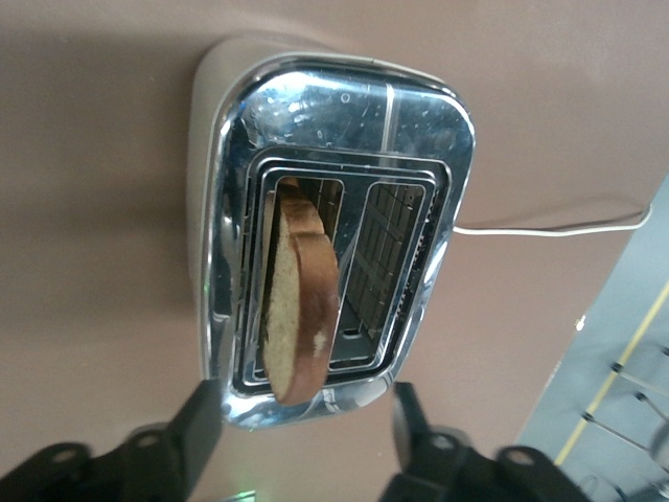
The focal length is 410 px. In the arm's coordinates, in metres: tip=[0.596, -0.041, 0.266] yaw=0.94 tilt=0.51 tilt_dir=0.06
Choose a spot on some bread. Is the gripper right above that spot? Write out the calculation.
Bread: pixel (300, 314)
Going straight down, the gripper lands at: (288, 343)
Gap right in the image ≈ 0.004 m
Gap up in the image ≈ 0.023 m
Image right, in the arm's axes = (cos(yaw), sin(yaw)) = (cos(0.94), sin(0.94)) = (0.590, 0.808)
Image up, in the arm's axes = (-sin(yaw), cos(yaw)) = (-0.808, 0.590)
Move = gap right × image right + gap up × image up = 0.004 × (0.590, 0.808) + 0.023 × (-0.808, 0.590) = (-0.016, 0.017) m
Goal = tip + move = (0.596, -0.041) + (-0.016, 0.017) = (0.580, -0.024) m
Length of the move = √((-0.016)² + 0.017²) = 0.023 m
Lined up (within 0.02 m)? 0.023 ≥ 0.02, so no
